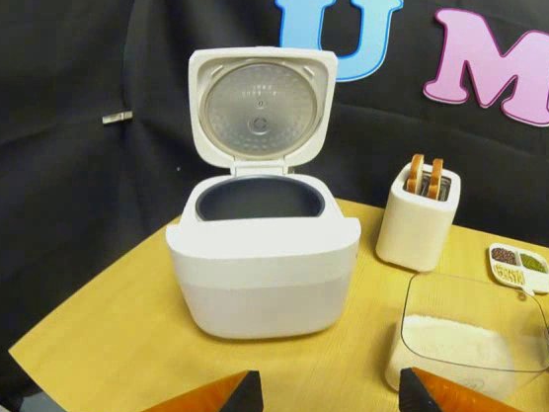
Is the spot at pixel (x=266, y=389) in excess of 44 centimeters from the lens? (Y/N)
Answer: N
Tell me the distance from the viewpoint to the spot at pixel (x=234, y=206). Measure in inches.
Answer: 21.1 inches
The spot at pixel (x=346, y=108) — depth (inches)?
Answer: 29.5 inches
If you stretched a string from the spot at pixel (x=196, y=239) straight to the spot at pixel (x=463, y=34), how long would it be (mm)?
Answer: 751 millimeters
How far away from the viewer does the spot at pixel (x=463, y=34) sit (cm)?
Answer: 54.3 centimeters
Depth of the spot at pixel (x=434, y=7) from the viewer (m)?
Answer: 0.544 meters
